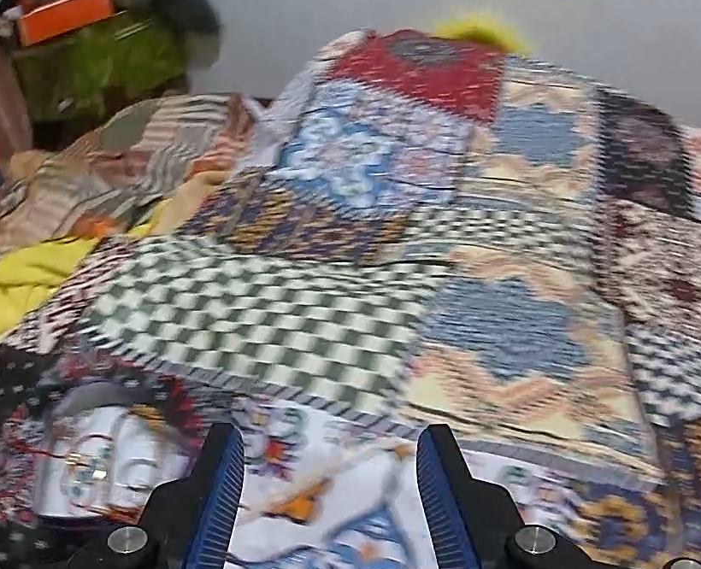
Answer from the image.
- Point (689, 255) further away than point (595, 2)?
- No.
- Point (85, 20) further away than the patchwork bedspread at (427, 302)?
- Yes.
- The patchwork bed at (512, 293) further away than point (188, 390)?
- Yes.
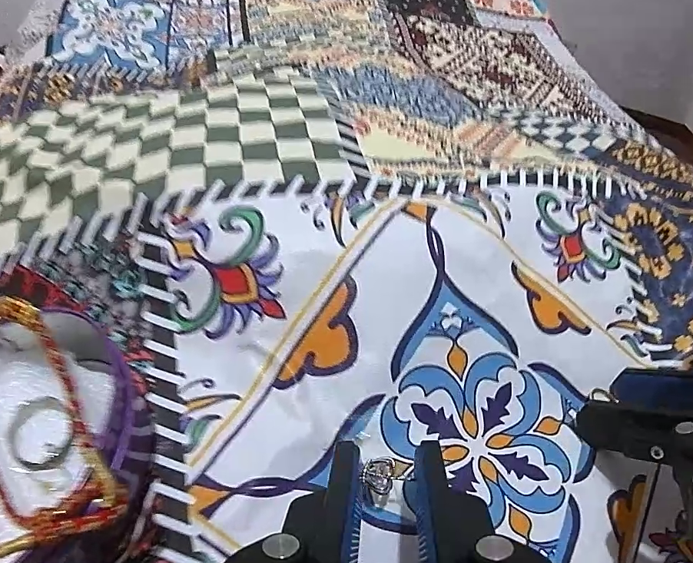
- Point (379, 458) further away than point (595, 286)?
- No.
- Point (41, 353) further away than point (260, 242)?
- No.
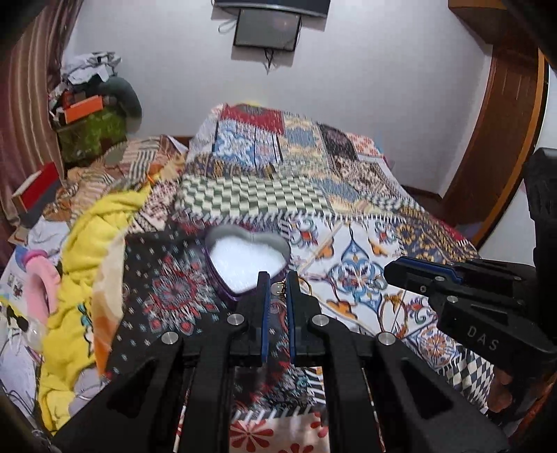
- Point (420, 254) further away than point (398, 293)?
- Yes.
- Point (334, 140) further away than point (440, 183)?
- No.
